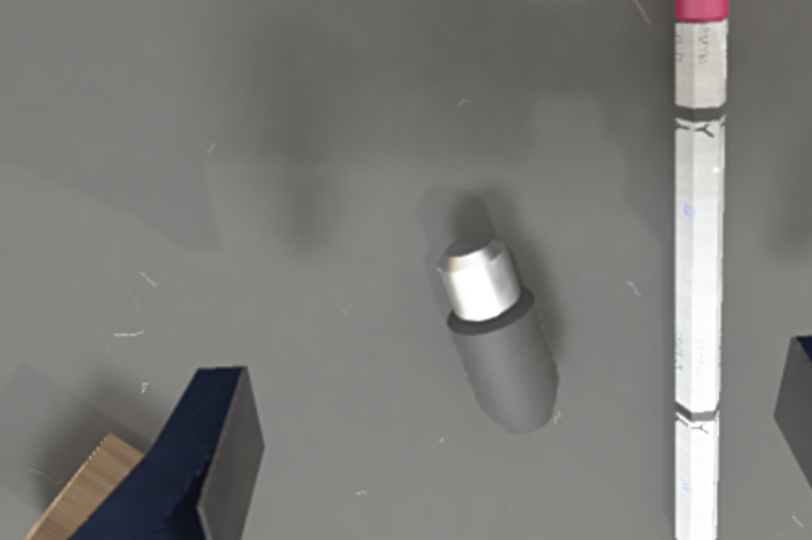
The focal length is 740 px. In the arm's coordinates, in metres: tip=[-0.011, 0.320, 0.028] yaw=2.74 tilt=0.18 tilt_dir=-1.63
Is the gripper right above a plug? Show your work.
Plug: pixel (499, 334)
Going straight down, the gripper lands at: (519, 340)
Offset right in the picture ≈ -0.004 m
Offset up in the picture ≈ 0.003 m
Picture right, in the arm's axes = (cos(yaw), sin(yaw)) = (cos(2.74), sin(2.74)) = (-0.920, 0.391)
Picture up, in the arm's axes = (-sin(yaw), cos(yaw)) = (-0.391, -0.920)
Move = offset right · picture right + offset up · picture up = -0.004 · (-0.920, 0.391) + 0.003 · (-0.391, -0.920) = (0.003, -0.004) m
Goal = tip + move = (-0.011, 0.320) + (0.003, -0.004) = (-0.008, 0.316) m
Length of the move = √(0.003² + (-0.004)²) = 0.005 m
Lined up (within 0.02 m)? 0.005 < 0.02, so yes
